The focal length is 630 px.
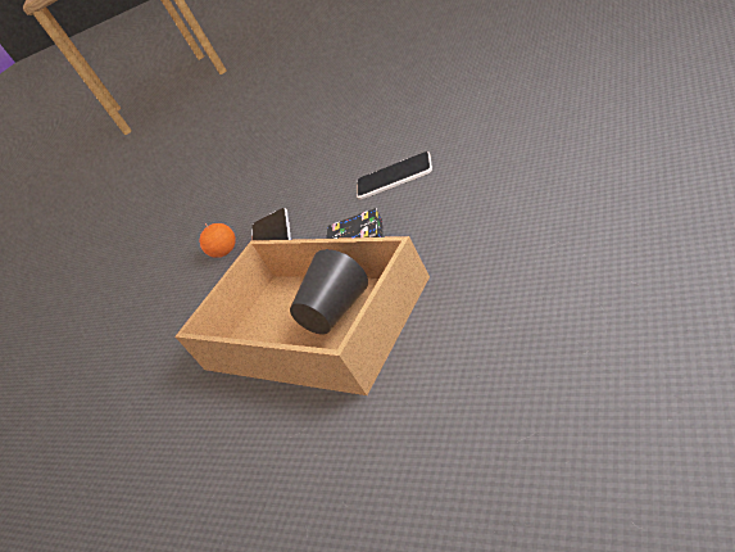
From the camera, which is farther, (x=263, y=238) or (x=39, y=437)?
(x=263, y=238)

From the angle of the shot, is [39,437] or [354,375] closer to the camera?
[354,375]

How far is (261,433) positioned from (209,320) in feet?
0.717

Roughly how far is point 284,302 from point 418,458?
39.0 cm

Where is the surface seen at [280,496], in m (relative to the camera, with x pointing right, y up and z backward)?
(-0.096, -0.243, -0.701)

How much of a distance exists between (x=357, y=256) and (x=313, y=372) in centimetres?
19.5

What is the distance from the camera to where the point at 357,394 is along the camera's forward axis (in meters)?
0.763

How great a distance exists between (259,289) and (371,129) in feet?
1.552

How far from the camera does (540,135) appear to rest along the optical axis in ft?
3.305

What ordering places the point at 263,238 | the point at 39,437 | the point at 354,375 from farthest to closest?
the point at 263,238
the point at 39,437
the point at 354,375

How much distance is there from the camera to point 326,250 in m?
0.857

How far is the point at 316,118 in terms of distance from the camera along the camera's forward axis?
1474mm

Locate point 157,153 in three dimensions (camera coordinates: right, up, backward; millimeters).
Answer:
(-604, 352, -1803)

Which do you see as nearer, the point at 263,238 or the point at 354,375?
the point at 354,375

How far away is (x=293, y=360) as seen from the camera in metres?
0.775

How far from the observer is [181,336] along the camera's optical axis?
2.899ft

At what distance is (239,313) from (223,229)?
0.226 metres

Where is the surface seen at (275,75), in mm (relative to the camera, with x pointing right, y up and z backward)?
(-276, 600, -1871)

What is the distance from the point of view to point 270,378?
0.847 metres

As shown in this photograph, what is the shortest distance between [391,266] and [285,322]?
0.219 m

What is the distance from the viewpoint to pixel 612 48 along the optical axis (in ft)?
3.657

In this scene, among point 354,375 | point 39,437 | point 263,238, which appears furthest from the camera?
point 263,238

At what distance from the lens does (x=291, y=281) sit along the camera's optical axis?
100.2cm
